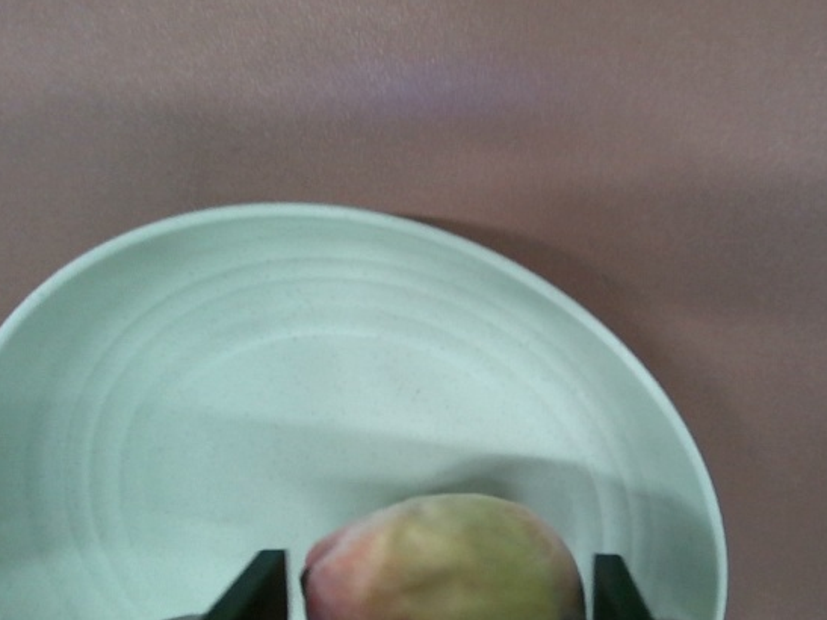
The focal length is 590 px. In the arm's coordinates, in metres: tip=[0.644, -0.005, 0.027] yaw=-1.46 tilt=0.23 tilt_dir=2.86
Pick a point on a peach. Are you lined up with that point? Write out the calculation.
Peach: pixel (446, 607)
Going straight down, the gripper lands at: (446, 572)
Gap right in the image ≈ 0.004 m
Gap up in the image ≈ 0.012 m (measured in the arm's xy plane; from this camera angle, the point appears below the landing spot)
Image right, in the arm's axes = (cos(yaw), sin(yaw)) = (cos(-1.46), sin(-1.46)) = (0.111, -0.994)
Image up, in the arm's axes = (-sin(yaw), cos(yaw)) = (0.994, 0.111)
Move = gap right × image right + gap up × image up = 0.004 × (0.111, -0.994) + 0.012 × (0.994, 0.111) = (0.012, -0.003) m
Goal = tip + move = (0.644, -0.005) + (0.012, -0.003) = (0.656, -0.008) m
Length of the move = √(0.012² + (-0.003)²) = 0.012 m
Lined up (within 0.02 m)? 0.012 < 0.02, so yes
